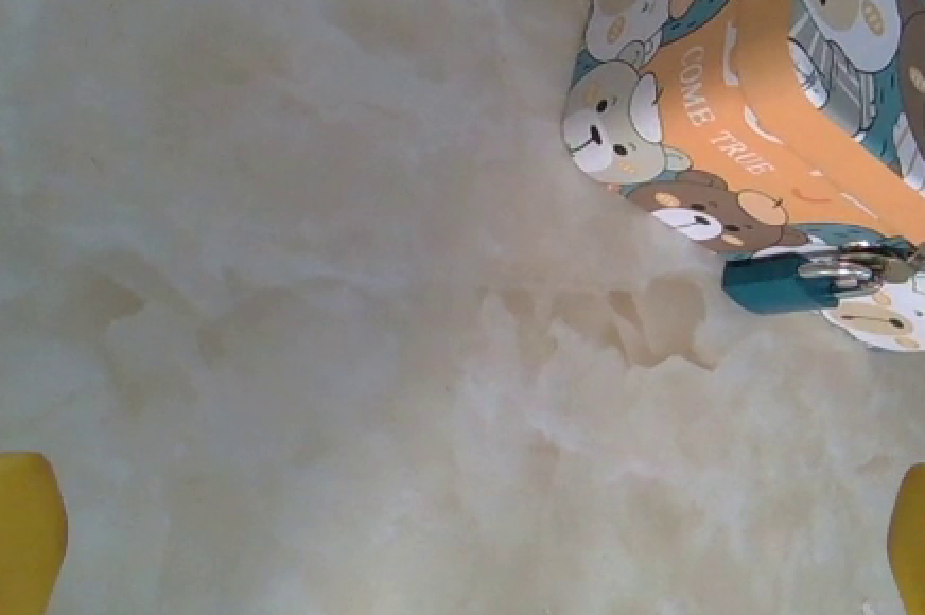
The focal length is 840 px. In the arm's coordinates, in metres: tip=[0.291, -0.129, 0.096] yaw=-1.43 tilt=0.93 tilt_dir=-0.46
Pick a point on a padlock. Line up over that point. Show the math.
Padlock: pixel (803, 283)
Where the gripper would land: (208, 469)
Gap right in the picture ~ 0.157 m
Gap up in the picture ~ 0.049 m
Picture right, in the arm's axes = (cos(yaw), sin(yaw)) = (cos(-1.43), sin(-1.43)) = (0.140, -0.990)
Picture up, in the arm's axes = (-sin(yaw), cos(yaw)) = (0.990, 0.140)
Move = gap right * picture right + gap up * picture up = 0.157 * (0.140, -0.990) + 0.049 * (0.990, 0.140) = (0.070, -0.149) m
Target = tip + move = (0.291, -0.129) + (0.070, -0.149) = (0.361, -0.278) m
Distance to move = sqrt(0.070**2 + (-0.149)**2) = 0.165 m
Lined up to begin with (within 0.02 m)? 0.165 >= 0.02, so no
